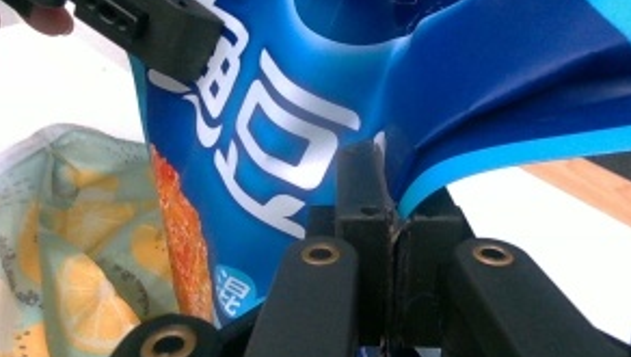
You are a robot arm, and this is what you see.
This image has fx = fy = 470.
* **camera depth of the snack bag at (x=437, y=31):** 4 in
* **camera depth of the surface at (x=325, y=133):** 5 in
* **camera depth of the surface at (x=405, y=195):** 3 in
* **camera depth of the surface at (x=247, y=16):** 5 in
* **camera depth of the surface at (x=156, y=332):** 2 in
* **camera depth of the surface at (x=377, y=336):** 3 in
